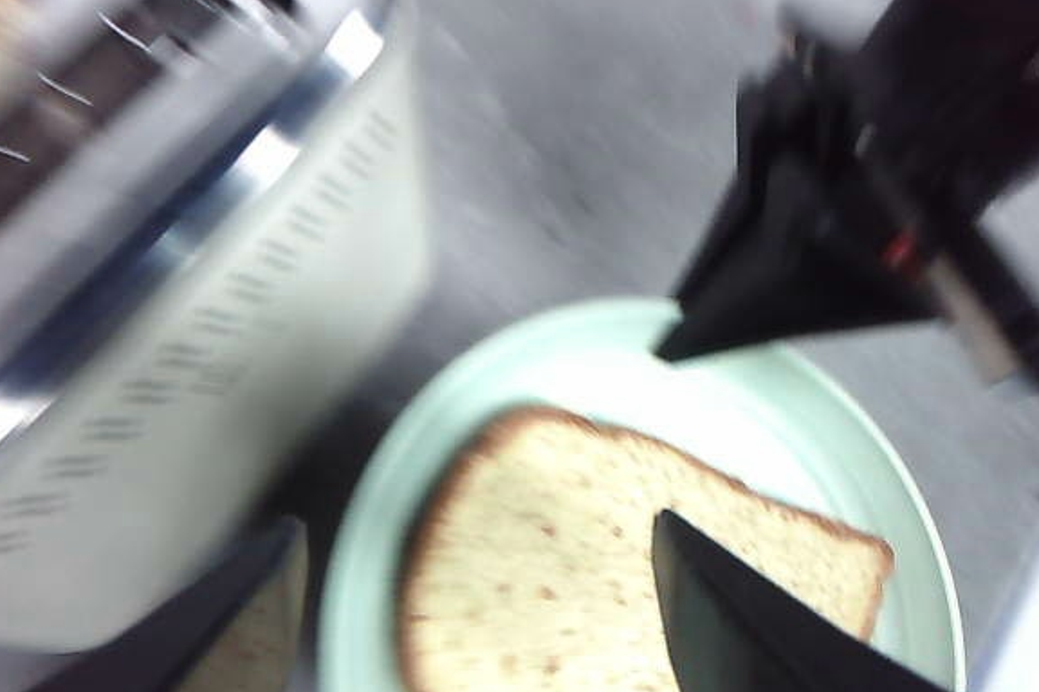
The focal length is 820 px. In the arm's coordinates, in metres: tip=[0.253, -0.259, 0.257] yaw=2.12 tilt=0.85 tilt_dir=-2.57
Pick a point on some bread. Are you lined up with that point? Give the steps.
Bread: pixel (560, 626)
Going straight down, the gripper lands at: (499, 649)
Error right in the picture ≈ 0.018 m
Error up in the picture ≈ 0.006 m
Picture right, in the arm's axes = (cos(yaw), sin(yaw)) = (cos(2.12), sin(2.12)) = (-0.522, 0.853)
Picture up, in the arm's axes = (-sin(yaw), cos(yaw)) = (-0.853, -0.522)
Move = error right × picture right + error up × picture up = 0.018 × (-0.522, 0.853) + 0.006 × (-0.853, -0.522) = (-0.015, 0.012) m
New position = tip + move = (0.253, -0.259) + (-0.015, 0.012) = (0.238, -0.247) m
Length of the move = √((-0.015)² + 0.012²) = 0.019 m
Lined up (within 0.02 m)? 0.019 < 0.02, so yes
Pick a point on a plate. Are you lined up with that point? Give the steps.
Plate: pixel (830, 427)
Going straight down, the gripper lands at: (499, 649)
Error right in the picture ≈ 0.112 m
Error up in the picture ≈ 0.071 m
Picture right, in the arm's axes = (cos(yaw), sin(yaw)) = (cos(2.12), sin(2.12)) = (-0.522, 0.853)
Picture up, in the arm's axes = (-sin(yaw), cos(yaw)) = (-0.853, -0.522)
Move = error right × picture right + error up × picture up = 0.112 × (-0.522, 0.853) + 0.071 × (-0.853, -0.522) = (-0.119, 0.058) m
New position = tip + move = (0.253, -0.259) + (-0.119, 0.058) = (0.134, -0.201) m
Length of the move = √((-0.119)² + 0.058²) = 0.132 m
Lined up (within 0.02 m)? 0.132 ≥ 0.02, so no
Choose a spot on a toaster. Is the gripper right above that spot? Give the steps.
Toaster: pixel (163, 319)
Going straight down, the gripper lands at: (499, 649)
Error right in the picture ≈ -0.085 m
Error up in the picture ≈ 0.073 m
Picture right, in the arm's axes = (cos(yaw), sin(yaw)) = (cos(2.12), sin(2.12)) = (-0.522, 0.853)
Picture up, in the arm's axes = (-sin(yaw), cos(yaw)) = (-0.853, -0.522)
Move = error right × picture right + error up × picture up = -0.085 × (-0.522, 0.853) + 0.073 × (-0.853, -0.522) = (-0.018, -0.111) m
New position = tip + move = (0.253, -0.259) + (-0.018, -0.111) = (0.235, -0.370) m
Length of the move = √((-0.018)² + (-0.111)²) = 0.112 m
Lined up (within 0.02 m)? 0.112 ≥ 0.02, so no
